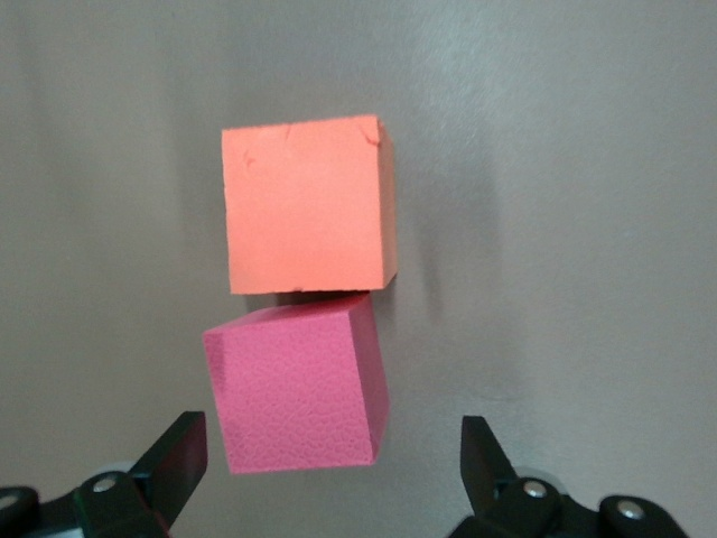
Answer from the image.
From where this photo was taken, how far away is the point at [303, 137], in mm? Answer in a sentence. The point at [303, 137] sits 157 mm from the camera.
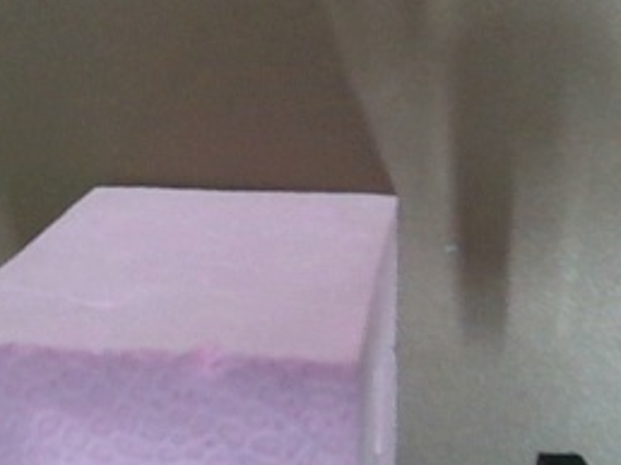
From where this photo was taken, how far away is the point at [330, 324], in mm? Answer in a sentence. The point at [330, 324] sits 125 mm from the camera.
